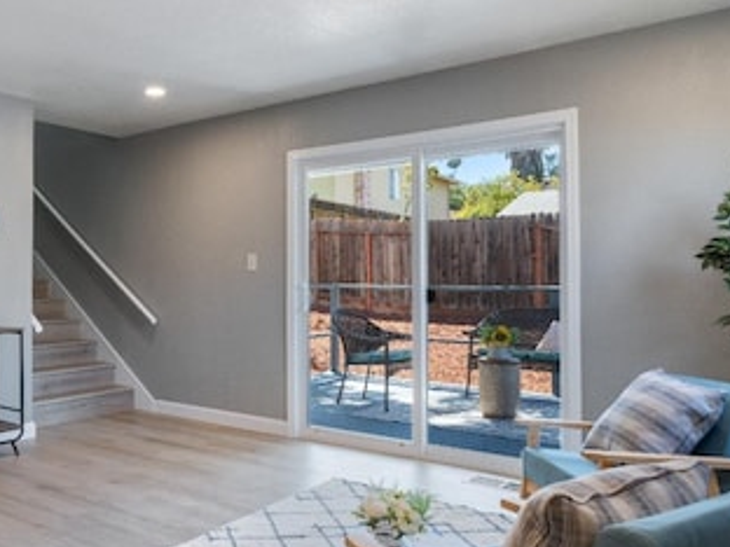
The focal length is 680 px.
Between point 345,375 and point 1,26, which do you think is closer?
point 1,26

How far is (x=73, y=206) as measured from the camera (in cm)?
614

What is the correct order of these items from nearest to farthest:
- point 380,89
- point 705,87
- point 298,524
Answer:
point 298,524 < point 705,87 < point 380,89

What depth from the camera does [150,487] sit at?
141 inches

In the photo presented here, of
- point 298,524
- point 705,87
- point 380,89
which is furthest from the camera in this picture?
point 380,89

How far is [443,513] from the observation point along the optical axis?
11.4ft

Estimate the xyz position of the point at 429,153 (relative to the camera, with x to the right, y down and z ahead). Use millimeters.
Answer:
(378, -784, 4583)

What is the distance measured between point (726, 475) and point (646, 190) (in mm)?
1612

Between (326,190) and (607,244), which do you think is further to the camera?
(326,190)

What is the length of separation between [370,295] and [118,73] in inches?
88.5

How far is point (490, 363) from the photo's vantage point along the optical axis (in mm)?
4516

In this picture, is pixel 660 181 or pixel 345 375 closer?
pixel 660 181

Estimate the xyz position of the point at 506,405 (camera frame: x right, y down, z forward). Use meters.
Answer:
(0.84, 0.83, 4.54)

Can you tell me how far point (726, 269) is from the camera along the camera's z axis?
331cm

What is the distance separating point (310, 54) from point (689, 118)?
1977 mm

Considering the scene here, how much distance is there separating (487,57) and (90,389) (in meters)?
4.01

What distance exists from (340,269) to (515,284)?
1212 mm

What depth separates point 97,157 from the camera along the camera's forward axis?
5988 mm

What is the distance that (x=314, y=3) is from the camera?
3.26 meters

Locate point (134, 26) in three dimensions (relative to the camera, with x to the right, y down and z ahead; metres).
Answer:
(-1.20, -1.29, 3.34)

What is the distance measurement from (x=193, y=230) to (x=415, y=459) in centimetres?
249

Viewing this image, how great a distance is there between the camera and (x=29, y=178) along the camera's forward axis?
4.52 m

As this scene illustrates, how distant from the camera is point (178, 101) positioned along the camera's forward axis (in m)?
4.83
